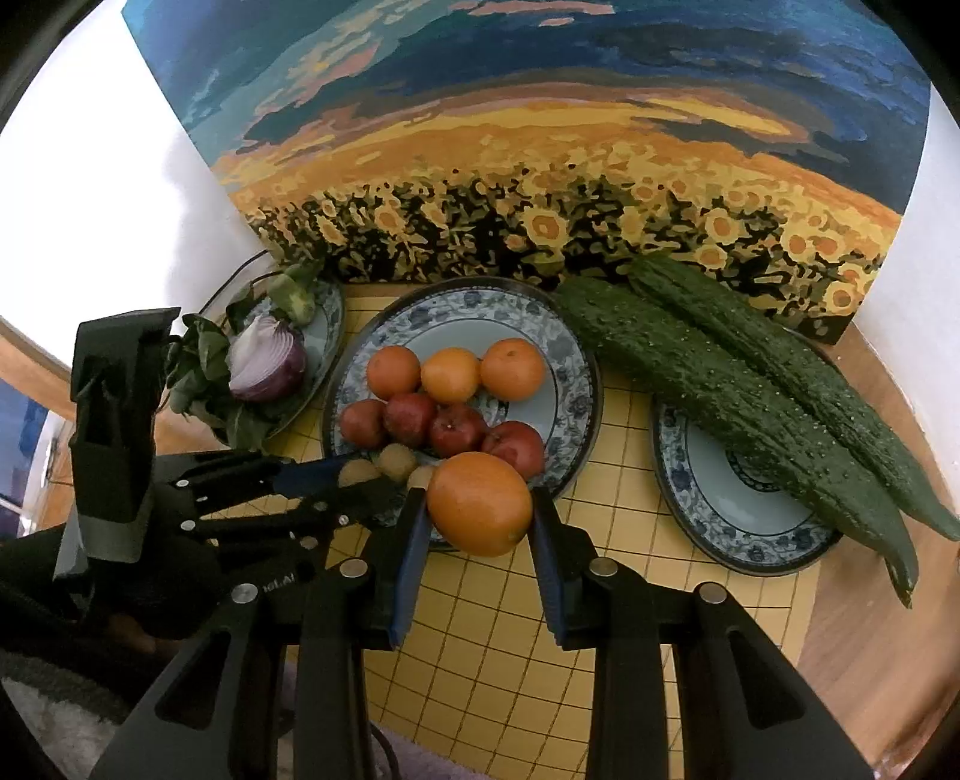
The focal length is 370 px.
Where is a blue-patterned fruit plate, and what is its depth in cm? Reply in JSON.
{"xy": [751, 526], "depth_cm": 14.6}
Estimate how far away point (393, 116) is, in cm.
15.5
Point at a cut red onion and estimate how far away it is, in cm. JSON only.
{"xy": [268, 356], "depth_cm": 22.8}
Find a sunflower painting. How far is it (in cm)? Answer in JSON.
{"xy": [538, 141], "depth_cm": 15.1}
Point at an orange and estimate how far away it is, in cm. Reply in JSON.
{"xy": [478, 502], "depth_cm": 10.0}
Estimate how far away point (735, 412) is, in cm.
13.3
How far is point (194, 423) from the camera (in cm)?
31.6
